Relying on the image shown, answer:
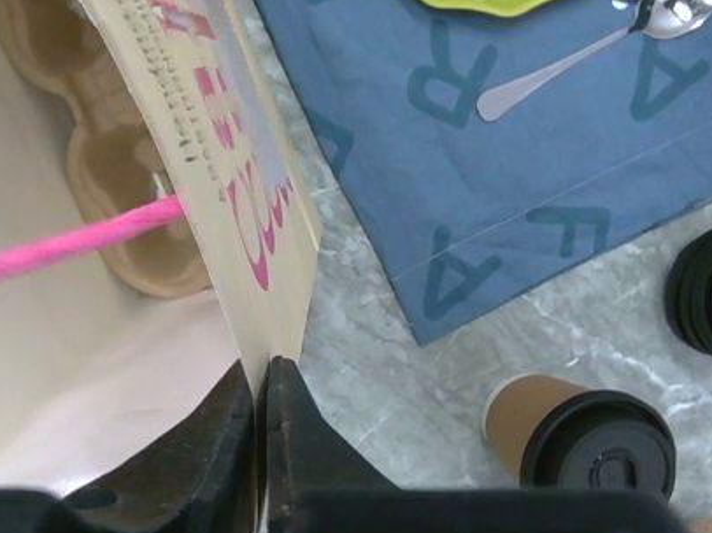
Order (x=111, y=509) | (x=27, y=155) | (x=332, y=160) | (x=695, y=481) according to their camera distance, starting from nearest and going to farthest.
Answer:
(x=111, y=509), (x=27, y=155), (x=332, y=160), (x=695, y=481)

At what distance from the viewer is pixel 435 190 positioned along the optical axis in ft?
1.429

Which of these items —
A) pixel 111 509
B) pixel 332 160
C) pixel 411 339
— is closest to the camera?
pixel 111 509

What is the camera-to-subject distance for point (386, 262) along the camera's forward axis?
434 mm

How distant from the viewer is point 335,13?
0.406 meters

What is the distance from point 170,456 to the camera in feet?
0.285

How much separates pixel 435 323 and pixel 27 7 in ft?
0.956

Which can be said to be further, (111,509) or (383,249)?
(383,249)

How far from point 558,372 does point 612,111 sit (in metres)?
0.173

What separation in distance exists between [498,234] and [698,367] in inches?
7.23

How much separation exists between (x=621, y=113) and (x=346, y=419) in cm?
26.3

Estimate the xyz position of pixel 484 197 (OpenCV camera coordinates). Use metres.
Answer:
(0.080, -0.043, 0.443)

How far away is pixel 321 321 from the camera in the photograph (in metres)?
0.433

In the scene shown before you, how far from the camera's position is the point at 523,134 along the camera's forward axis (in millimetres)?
444

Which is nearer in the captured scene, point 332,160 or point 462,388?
point 332,160

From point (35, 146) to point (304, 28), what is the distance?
0.560ft

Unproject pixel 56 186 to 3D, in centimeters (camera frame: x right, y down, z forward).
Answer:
(-14.6, -3.9, 32.5)

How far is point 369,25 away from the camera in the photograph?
411mm

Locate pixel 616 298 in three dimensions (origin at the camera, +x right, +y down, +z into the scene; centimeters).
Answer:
(17.4, 2.2, 48.1)

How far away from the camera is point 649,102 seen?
0.461 meters

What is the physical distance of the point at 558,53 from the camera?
0.442 meters

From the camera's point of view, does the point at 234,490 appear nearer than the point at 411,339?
Yes

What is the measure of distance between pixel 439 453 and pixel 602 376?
0.410 feet
